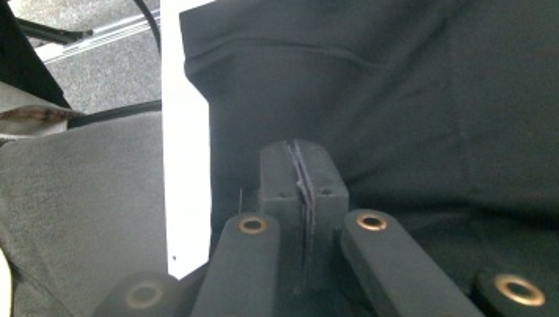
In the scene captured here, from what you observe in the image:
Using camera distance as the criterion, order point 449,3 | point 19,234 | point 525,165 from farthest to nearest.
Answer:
point 19,234, point 449,3, point 525,165

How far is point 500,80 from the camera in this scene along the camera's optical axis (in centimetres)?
12.6

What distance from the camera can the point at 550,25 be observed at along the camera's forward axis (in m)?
0.127

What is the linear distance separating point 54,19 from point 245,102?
1.567 metres

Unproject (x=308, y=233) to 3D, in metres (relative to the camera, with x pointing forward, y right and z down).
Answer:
(0.077, 0.006, 0.017)

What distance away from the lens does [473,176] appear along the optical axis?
4.36 inches

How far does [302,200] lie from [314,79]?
6.7 cm

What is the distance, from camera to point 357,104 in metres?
0.124

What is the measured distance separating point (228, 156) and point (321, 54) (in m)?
0.057

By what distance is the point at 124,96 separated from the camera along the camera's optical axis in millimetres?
1075

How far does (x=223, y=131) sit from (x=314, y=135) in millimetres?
33

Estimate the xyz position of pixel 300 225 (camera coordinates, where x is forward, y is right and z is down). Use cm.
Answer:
(7.6, 0.5, 1.5)

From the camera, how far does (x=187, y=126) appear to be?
0.125m

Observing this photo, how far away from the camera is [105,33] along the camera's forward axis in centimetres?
121.2

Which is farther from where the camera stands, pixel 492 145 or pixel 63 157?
pixel 63 157

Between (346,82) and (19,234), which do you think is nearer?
(346,82)

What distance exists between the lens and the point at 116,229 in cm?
23.0

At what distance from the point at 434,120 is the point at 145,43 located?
1235 millimetres

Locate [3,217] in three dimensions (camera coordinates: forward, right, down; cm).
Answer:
(22.4, -19.0, 4.1)

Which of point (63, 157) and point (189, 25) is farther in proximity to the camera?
point (63, 157)

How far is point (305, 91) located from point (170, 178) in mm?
61

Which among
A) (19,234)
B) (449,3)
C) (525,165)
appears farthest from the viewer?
(19,234)

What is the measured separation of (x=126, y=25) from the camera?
1213mm
